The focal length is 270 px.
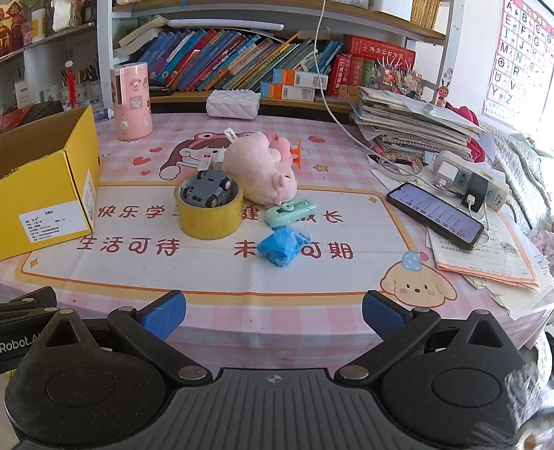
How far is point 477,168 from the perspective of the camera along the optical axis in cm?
42.3

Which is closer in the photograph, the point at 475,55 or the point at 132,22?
the point at 132,22

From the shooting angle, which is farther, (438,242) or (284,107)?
(284,107)

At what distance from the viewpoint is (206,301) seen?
24.0 centimetres

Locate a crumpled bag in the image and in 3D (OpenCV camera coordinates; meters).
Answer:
(283, 246), at (0.006, 0.021, 0.274)

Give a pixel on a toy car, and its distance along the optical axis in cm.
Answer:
[208, 191], 30.7 cm

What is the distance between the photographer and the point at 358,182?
440 mm

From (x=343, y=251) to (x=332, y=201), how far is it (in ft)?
0.33

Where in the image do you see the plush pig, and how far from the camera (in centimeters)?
(260, 167), 32.8 centimeters

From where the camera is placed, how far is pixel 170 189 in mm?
373

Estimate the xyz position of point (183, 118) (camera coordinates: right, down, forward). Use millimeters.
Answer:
(-230, -266, 619)

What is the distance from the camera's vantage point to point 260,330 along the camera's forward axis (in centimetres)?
22.3

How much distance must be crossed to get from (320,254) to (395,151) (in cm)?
36.5

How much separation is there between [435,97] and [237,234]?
0.69 meters

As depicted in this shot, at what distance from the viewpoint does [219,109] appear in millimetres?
596

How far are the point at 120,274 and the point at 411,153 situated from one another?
57.2 centimetres

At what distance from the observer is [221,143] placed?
50.6 centimetres

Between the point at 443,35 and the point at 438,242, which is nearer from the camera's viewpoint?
the point at 438,242

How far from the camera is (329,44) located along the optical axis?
0.63 m

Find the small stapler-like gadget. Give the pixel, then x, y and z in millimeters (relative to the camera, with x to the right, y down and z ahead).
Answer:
(291, 210), at (17, -18, 332)

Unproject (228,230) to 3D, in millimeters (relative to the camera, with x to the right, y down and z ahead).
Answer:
(-55, 6, 307)

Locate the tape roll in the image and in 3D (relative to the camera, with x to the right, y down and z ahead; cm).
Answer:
[209,213], at (-7.1, -1.2, 28.3)
